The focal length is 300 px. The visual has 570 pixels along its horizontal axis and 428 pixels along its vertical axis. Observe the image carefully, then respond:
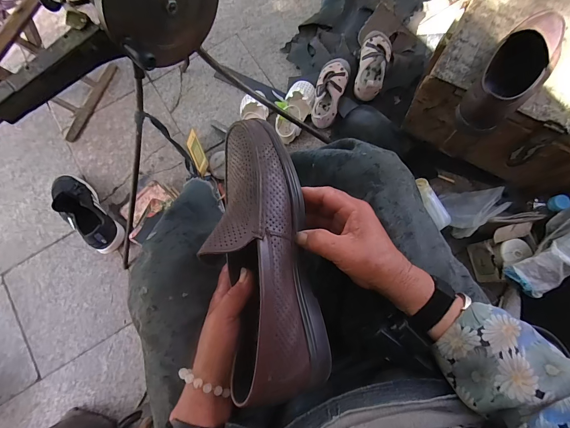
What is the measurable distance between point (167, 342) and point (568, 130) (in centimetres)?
71.7

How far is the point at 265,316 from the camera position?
259mm

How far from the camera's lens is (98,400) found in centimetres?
75.5

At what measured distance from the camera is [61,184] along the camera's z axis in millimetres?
826

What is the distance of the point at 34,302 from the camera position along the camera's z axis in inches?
33.00

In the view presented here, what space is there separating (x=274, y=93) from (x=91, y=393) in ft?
2.924

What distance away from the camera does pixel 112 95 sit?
926 mm

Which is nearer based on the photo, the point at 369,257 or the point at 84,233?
the point at 369,257

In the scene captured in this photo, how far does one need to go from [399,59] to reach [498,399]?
83.4 centimetres

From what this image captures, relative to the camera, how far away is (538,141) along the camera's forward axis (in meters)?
0.543

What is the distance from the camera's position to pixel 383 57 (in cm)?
77.3

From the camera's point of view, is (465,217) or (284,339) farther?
(465,217)

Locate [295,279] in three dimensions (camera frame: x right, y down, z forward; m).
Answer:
(0.011, 0.066, 0.299)

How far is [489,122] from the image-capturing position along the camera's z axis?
500mm

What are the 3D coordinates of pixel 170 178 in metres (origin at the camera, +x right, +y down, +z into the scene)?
(-0.311, -0.098, 0.854)

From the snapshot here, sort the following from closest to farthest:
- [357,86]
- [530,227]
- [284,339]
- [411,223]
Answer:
[284,339], [411,223], [530,227], [357,86]

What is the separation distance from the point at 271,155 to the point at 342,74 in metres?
0.577

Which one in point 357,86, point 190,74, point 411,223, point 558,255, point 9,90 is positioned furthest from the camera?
point 190,74

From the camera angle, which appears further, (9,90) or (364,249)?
(9,90)

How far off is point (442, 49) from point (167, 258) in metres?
0.634

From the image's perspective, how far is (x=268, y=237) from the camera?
278mm

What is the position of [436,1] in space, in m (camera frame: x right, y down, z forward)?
(0.443, -0.616, 0.857)

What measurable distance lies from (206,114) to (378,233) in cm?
74.2
